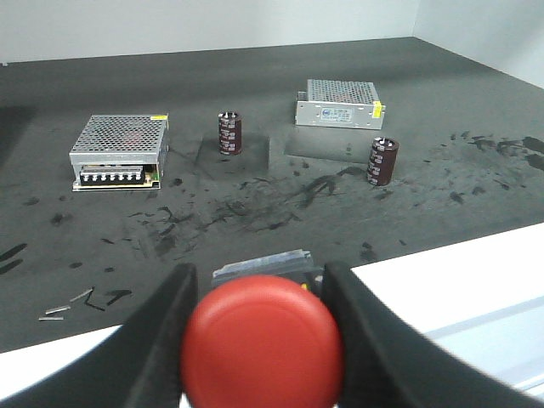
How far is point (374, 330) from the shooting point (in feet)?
0.270

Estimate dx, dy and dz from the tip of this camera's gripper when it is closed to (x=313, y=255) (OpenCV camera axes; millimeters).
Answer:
(47, 36, 279)

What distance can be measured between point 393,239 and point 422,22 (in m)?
0.865

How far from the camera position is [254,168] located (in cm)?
53.0

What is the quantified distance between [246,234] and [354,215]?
0.119 metres

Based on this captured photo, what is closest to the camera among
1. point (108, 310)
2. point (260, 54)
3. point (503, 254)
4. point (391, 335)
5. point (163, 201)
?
point (391, 335)

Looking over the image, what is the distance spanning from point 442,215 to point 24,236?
16.89 inches

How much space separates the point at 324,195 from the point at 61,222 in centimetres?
28.2

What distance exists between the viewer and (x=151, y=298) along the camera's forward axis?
0.309 feet

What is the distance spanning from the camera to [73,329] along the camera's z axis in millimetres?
324

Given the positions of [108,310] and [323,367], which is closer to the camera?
[323,367]

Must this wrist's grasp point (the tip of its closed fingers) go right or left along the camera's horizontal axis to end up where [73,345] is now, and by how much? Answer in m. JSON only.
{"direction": "left", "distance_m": 0.129}

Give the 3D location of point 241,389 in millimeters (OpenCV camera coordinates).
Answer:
(-4, 43, 89)

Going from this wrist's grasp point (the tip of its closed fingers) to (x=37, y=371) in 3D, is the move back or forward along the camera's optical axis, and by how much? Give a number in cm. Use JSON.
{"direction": "forward", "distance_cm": 15.1}

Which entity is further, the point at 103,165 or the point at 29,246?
the point at 103,165

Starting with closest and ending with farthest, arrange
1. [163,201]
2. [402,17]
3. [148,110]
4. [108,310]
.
[108,310] → [163,201] → [148,110] → [402,17]

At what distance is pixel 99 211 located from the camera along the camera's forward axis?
44.7cm

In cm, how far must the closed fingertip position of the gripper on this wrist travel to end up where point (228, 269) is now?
16.7

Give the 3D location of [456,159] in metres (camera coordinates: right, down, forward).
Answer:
(0.258, -0.035, 0.564)

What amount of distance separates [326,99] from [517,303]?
0.374 meters

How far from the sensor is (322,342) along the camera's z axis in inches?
3.55

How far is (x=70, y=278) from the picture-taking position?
0.367m

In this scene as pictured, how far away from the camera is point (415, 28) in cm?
111.8

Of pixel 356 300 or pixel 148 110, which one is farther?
pixel 148 110

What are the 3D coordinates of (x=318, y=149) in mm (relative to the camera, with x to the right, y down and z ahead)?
(76, -50, 580)

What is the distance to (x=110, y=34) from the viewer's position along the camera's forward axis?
0.879 m

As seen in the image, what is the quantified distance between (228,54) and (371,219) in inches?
24.15
